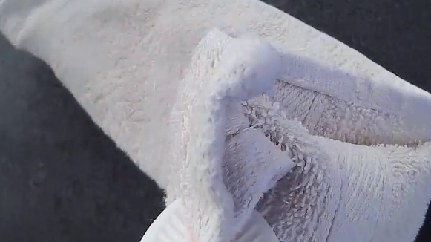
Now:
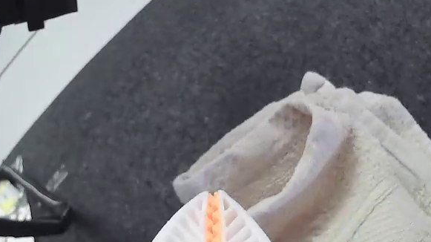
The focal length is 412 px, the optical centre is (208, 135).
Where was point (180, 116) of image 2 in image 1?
hidden
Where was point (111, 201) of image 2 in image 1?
out of view
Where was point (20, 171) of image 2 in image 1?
out of view
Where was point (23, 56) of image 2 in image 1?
out of view
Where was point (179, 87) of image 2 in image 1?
hidden
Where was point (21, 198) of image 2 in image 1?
out of view
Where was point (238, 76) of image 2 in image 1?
out of view
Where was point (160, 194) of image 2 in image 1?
out of view
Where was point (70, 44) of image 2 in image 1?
out of view
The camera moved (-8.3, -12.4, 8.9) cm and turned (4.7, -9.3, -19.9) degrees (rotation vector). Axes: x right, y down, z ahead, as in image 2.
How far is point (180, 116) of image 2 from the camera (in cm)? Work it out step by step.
Match in image 1: hidden, so can't triangulate
Estimated depth ≈ 30.6 cm
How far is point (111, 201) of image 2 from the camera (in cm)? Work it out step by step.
Match in image 1: out of view, so can't triangulate
Estimated depth ≈ 30.7 cm
